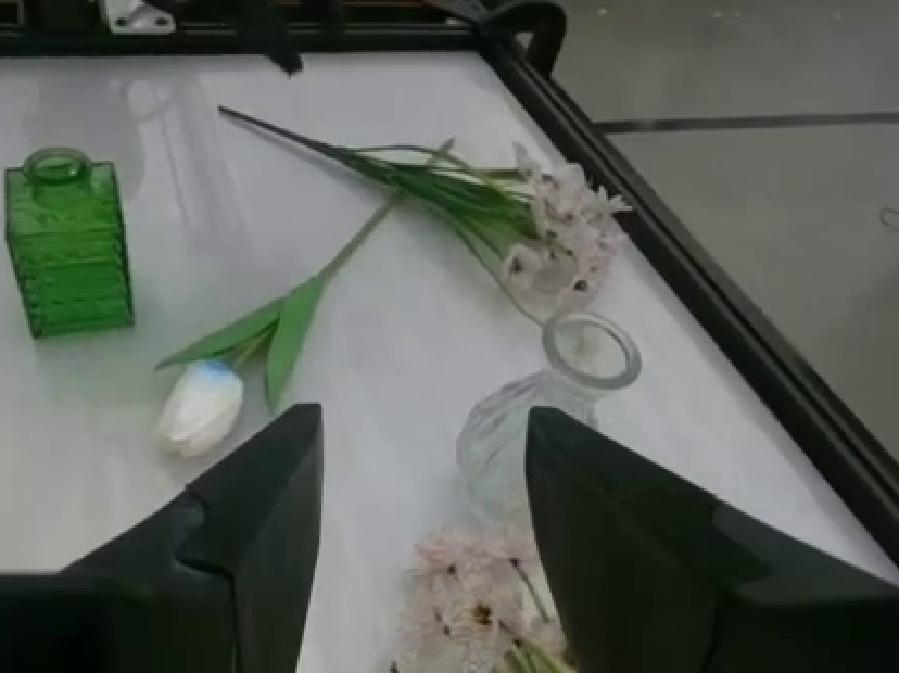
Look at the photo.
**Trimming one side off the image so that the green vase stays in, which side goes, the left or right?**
right

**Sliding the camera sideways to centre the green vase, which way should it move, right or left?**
left

